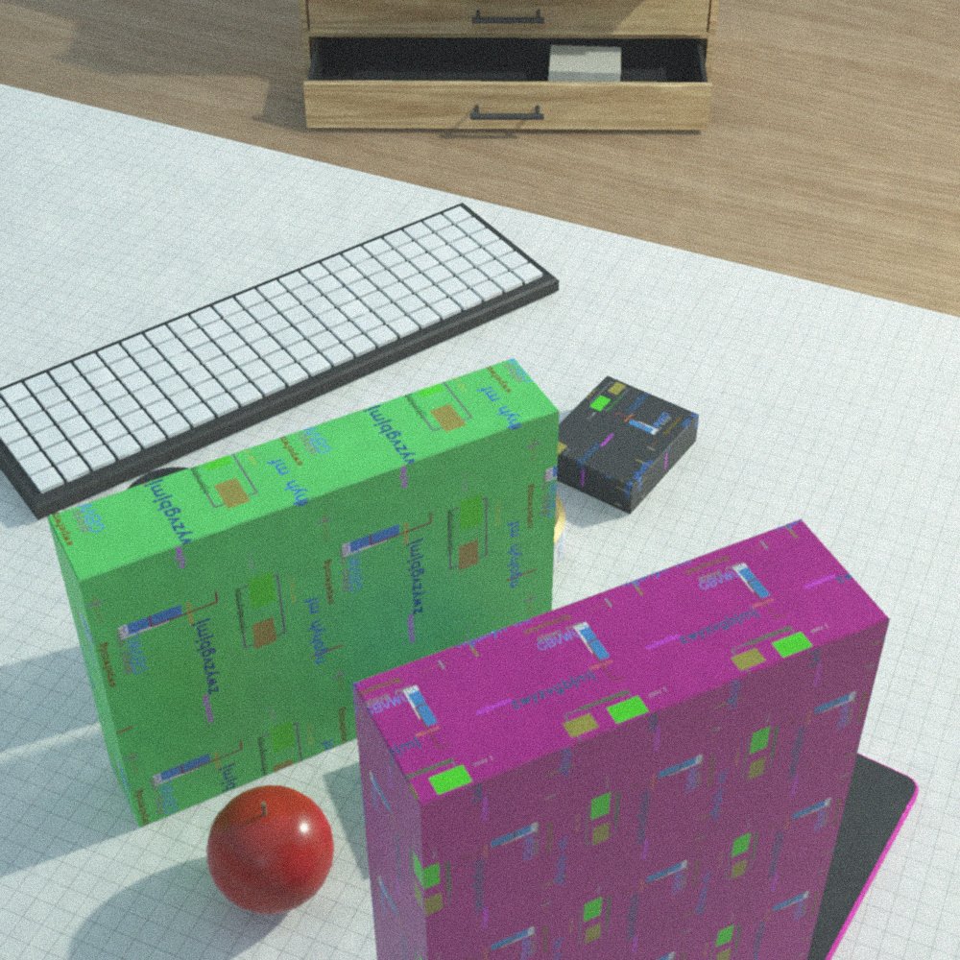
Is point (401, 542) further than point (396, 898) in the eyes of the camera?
Yes

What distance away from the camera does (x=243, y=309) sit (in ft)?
4.110

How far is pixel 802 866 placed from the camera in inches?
28.68

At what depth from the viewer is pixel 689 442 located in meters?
1.152

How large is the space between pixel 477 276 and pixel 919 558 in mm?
404

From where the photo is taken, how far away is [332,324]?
1235 millimetres

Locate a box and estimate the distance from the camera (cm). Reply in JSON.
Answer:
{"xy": [305, 579], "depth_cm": 86.9}

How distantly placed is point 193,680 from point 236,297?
0.455 m

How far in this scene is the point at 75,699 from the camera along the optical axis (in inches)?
39.34

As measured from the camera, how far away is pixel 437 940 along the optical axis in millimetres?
629

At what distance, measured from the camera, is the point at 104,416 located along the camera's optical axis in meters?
1.161

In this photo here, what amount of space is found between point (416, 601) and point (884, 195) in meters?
1.950

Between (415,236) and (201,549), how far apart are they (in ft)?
1.811

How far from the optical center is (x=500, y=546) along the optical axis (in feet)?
3.049

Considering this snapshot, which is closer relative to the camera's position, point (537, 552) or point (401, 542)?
point (401, 542)

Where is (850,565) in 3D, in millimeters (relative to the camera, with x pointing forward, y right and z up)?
(1076, 239, -55)

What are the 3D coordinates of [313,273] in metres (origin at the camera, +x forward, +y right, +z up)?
(1.281, -0.128, 0.159)

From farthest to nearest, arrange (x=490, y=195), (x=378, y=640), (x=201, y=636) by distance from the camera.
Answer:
(x=490, y=195)
(x=378, y=640)
(x=201, y=636)
